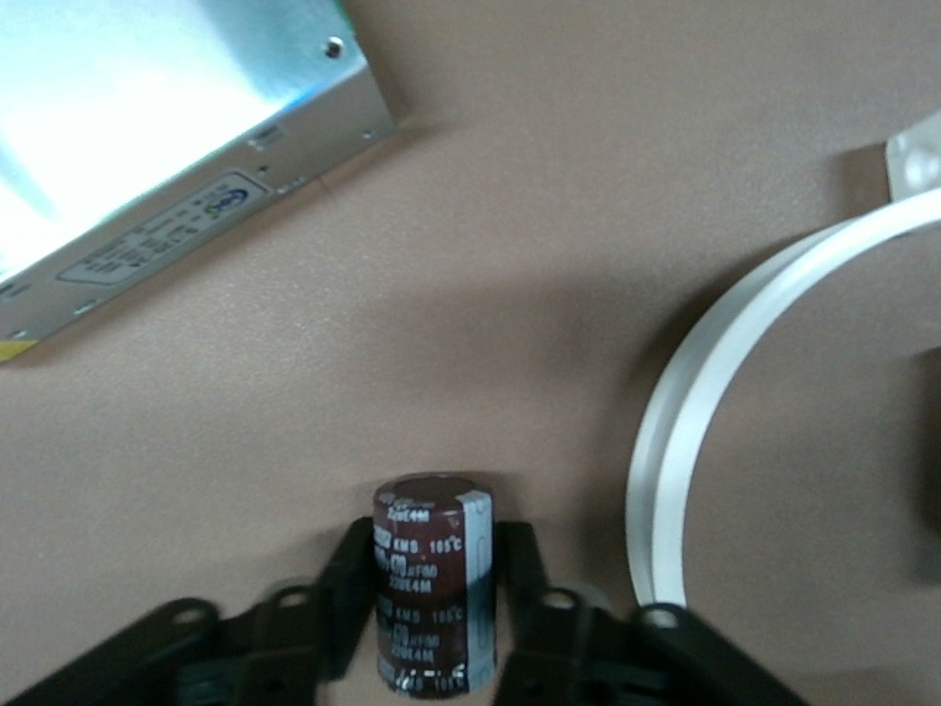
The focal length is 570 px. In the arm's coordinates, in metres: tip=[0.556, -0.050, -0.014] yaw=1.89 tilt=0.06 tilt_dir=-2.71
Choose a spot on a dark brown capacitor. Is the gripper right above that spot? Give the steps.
Dark brown capacitor: pixel (427, 581)
Where the gripper would land: (439, 574)
Offset right in the image ≈ 0.000 m
Offset up in the image ≈ 0.012 m
Image right, in the arm's axes = (cos(yaw), sin(yaw)) = (cos(1.89), sin(1.89)) = (-0.314, 0.949)
Image up, in the arm's axes = (-sin(yaw), cos(yaw)) = (-0.949, -0.314)
Move = offset right × image right + offset up × image up = 0.000 × (-0.314, 0.949) + 0.012 × (-0.949, -0.314) = (-0.011, -0.004) m
New position = tip + move = (0.556, -0.050) + (-0.011, -0.004) = (0.545, -0.054) m
Distance to move = √((-0.011)² + (-0.004)²) = 0.012 m
Lined up (within 0.02 m)? 0.012 < 0.02, so yes
